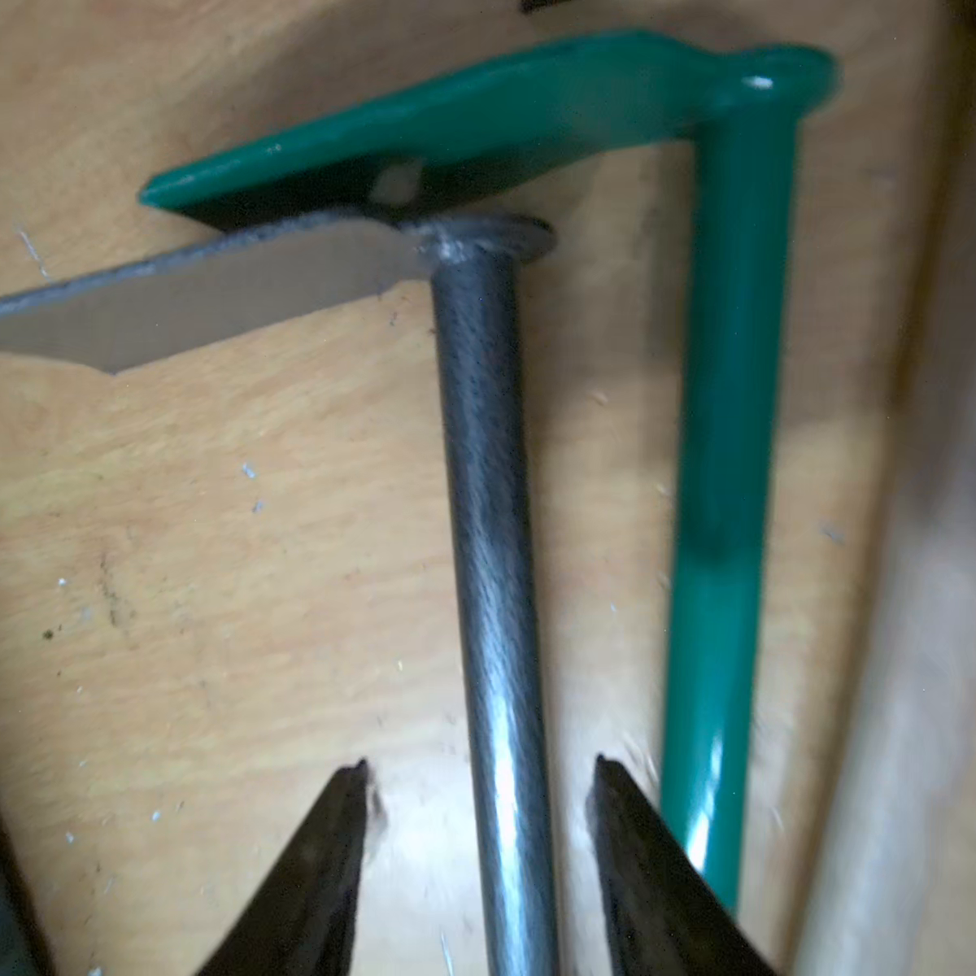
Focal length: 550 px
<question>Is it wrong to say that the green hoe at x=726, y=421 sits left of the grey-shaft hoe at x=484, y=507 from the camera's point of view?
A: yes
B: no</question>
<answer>A</answer>
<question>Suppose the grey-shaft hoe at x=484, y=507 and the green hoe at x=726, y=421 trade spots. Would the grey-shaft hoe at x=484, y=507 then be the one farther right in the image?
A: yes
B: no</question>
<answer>A</answer>
